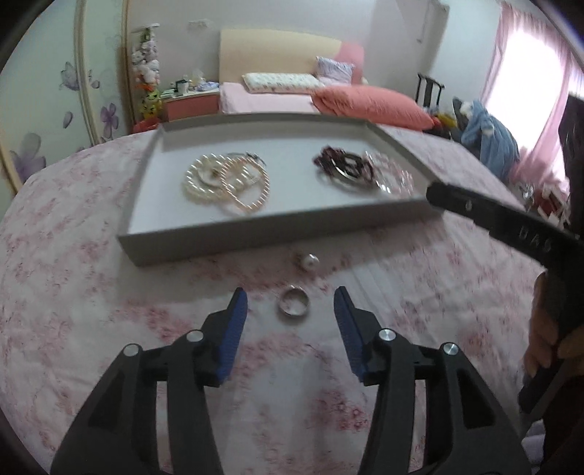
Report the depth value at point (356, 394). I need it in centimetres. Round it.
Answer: 11 cm
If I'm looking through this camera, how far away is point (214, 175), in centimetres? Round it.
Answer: 22 cm
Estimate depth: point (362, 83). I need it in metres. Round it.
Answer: 1.97 m
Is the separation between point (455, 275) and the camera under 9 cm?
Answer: No
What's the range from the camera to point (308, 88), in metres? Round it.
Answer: 1.54 m
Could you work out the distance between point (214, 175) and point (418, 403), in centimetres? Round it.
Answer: 27 cm
